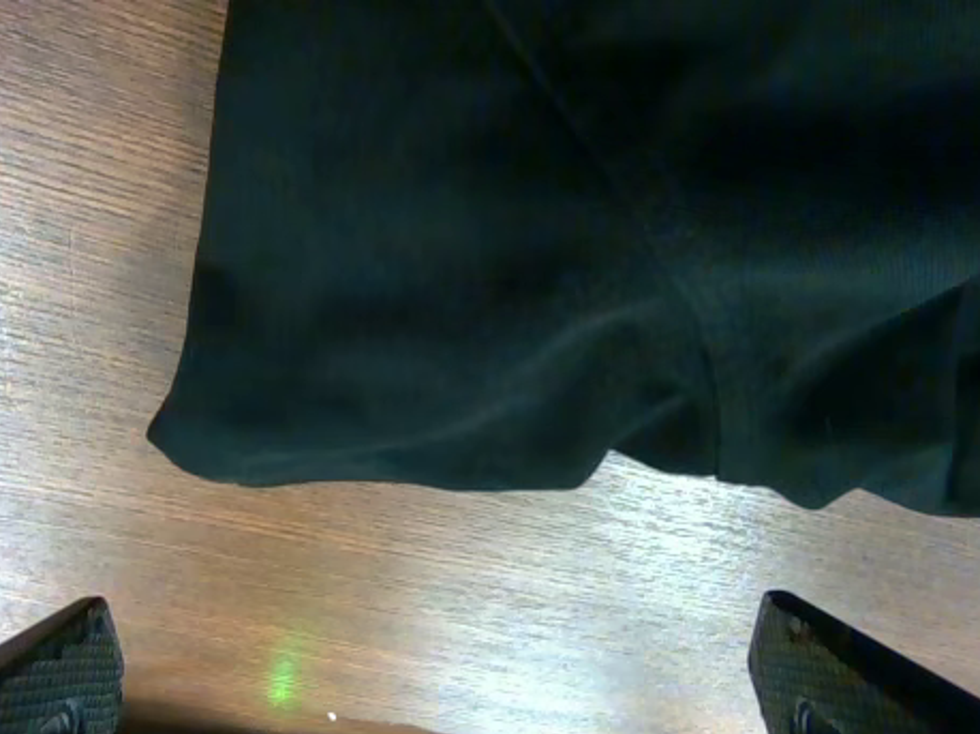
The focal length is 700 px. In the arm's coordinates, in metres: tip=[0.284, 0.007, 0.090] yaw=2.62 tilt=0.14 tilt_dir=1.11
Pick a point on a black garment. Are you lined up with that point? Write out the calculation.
Black garment: at (702, 234)
Going straight down, the gripper lands at: (435, 373)
Gap right in the image ≈ 0.045 m
Gap up in the image ≈ 0.038 m
Image right, in the arm's axes = (cos(yaw), sin(yaw)) = (cos(2.62), sin(2.62)) = (-0.867, 0.498)
Image up, in the arm's axes = (-sin(yaw), cos(yaw)) = (-0.498, -0.867)
Move = gap right × image right + gap up × image up = 0.045 × (-0.867, 0.498) + 0.038 × (-0.498, -0.867) = (-0.058, -0.011) m
Goal = tip + move = (0.284, 0.007) + (-0.058, -0.011) = (0.226, -0.004) m
Distance to move = √((-0.058)² + (-0.011)²) = 0.059 m
Lined up (within 0.02 m)? 0.059 ≥ 0.02, so no
